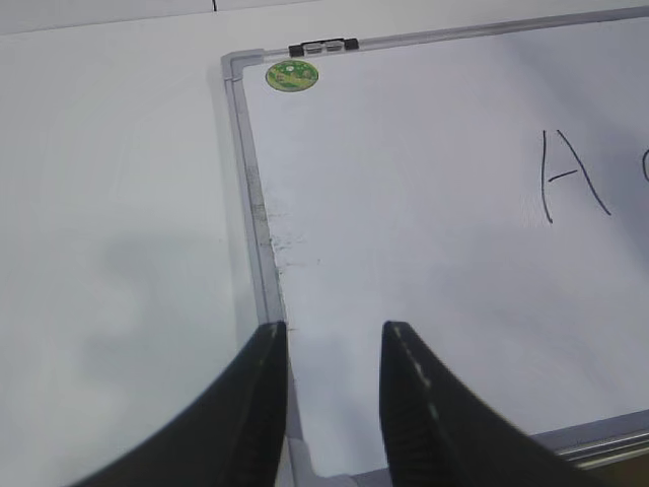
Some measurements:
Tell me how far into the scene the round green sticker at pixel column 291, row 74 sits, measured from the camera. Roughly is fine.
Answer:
523 mm.
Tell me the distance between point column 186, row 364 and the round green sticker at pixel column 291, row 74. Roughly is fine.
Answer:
320 mm.
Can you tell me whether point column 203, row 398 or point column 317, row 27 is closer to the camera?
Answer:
Point column 203, row 398.
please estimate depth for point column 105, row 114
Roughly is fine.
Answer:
495 mm.
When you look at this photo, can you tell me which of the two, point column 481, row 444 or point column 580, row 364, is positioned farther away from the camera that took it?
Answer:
Point column 580, row 364.
